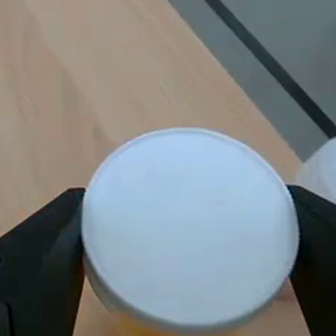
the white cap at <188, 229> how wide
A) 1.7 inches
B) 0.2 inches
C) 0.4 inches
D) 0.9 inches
A
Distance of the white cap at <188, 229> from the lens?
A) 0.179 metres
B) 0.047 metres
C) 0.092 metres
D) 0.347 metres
C
